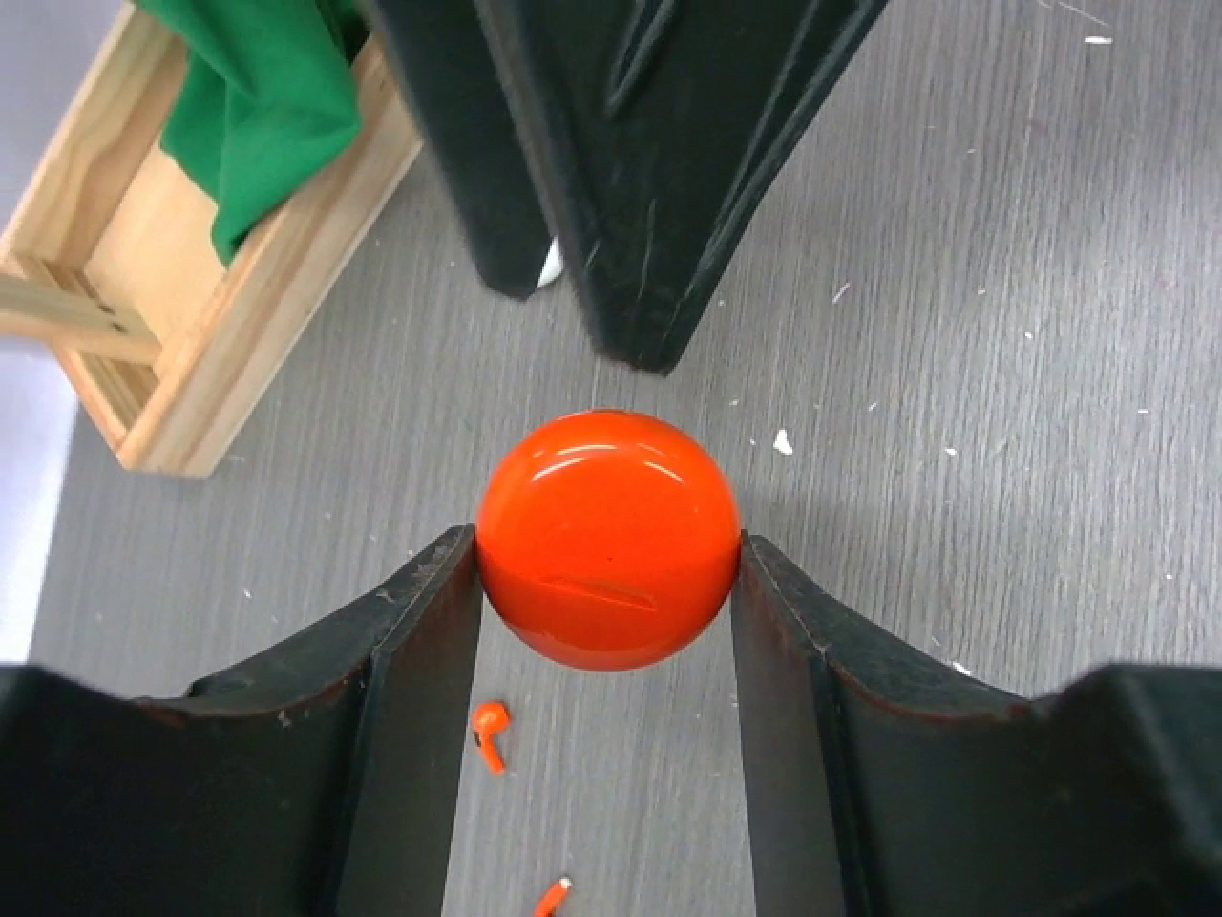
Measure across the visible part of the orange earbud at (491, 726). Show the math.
Real size ≈ 3.1 cm
Endpoints: (491, 702), (491, 770)
Apparent size = 770 − 702 = 68 px
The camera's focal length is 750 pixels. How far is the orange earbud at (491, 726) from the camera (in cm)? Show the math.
Depth = focal length × real size ÷ apparent size = 750 × 3.1 ÷ 68 = 34.2 cm
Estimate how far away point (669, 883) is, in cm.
30.3
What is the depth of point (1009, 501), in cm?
26.6
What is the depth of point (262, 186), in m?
0.368
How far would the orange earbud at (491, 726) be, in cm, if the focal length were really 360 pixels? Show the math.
Depth = focal length × real size ÷ apparent size = 360 × 3.1 ÷ 68 = 16.4 cm
